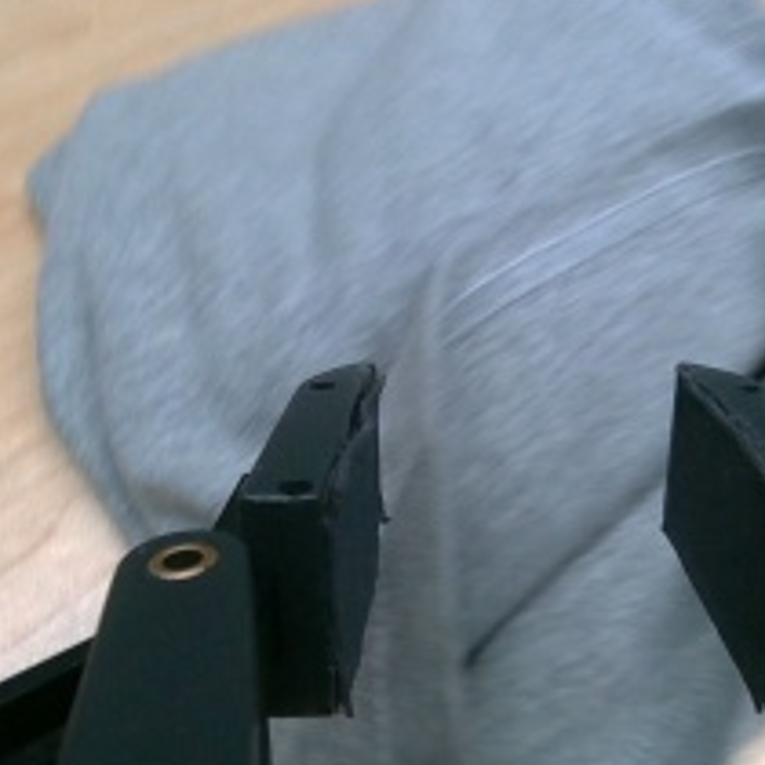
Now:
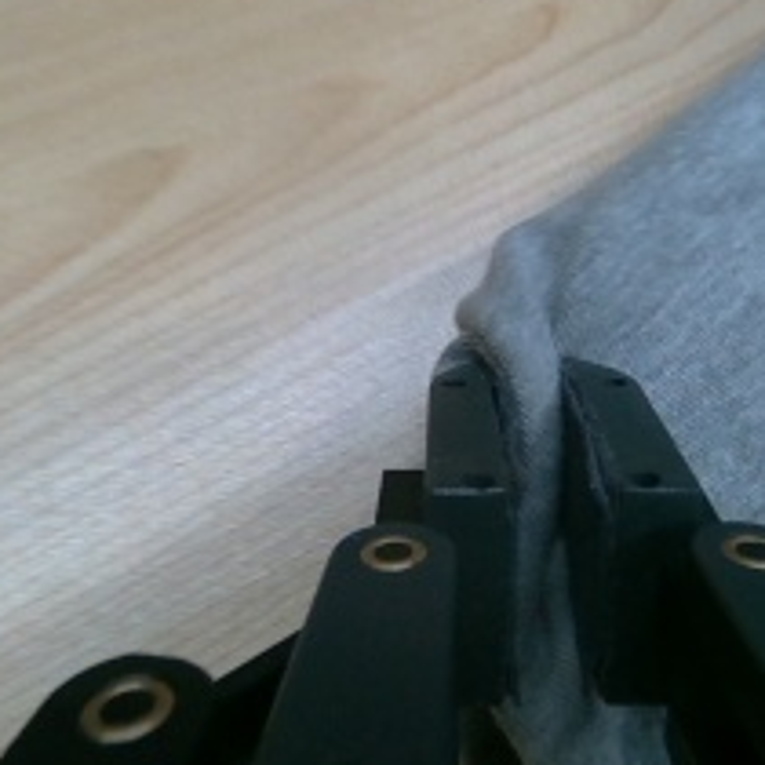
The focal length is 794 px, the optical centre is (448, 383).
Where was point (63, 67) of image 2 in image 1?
out of view
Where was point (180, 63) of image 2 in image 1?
out of view
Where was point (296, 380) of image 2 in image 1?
out of view
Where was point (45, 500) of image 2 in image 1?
out of view
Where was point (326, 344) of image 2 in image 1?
out of view
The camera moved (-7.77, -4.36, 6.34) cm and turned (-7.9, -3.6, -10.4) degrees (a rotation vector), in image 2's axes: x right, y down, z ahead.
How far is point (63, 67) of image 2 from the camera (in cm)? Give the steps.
In image 1: out of view, so can't triangulate
Depth: about 14.1 cm
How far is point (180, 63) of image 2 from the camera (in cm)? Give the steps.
In image 1: out of view, so can't triangulate
Depth: about 14.5 cm
